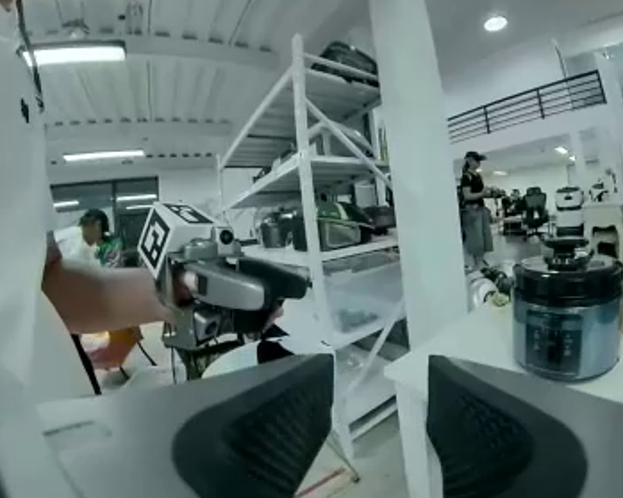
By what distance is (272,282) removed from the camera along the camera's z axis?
0.326 metres

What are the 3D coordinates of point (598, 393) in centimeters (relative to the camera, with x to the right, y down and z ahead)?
(52.6, 30.5, 30.2)

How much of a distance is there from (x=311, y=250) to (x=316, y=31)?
5.824 feet

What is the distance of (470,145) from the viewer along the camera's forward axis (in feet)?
20.079

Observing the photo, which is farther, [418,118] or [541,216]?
[541,216]

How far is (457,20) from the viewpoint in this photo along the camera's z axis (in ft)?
13.104

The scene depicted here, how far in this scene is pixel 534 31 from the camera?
11.918ft

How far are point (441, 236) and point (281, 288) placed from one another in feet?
3.549

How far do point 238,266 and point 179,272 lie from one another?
7.0 cm

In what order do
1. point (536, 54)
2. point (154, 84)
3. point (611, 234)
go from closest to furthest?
point (611, 234) < point (154, 84) < point (536, 54)

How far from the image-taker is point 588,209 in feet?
5.726

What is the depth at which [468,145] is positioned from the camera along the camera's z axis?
617.2 cm

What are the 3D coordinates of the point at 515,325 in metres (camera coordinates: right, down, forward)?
(0.437, 0.182, 0.476)

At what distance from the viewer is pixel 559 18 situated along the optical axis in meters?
2.947

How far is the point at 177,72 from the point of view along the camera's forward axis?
255.9 cm

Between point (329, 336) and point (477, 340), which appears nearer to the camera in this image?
point (477, 340)

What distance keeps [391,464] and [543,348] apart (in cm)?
115.4

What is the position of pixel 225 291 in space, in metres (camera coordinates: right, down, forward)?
(-0.077, 0.038, 0.247)

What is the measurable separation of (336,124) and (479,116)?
6807 mm

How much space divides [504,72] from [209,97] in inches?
266.57

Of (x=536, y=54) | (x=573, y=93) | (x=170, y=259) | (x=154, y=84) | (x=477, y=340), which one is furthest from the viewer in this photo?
(x=536, y=54)

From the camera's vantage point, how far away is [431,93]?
113.7 centimetres

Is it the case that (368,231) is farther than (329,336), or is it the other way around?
(368,231)
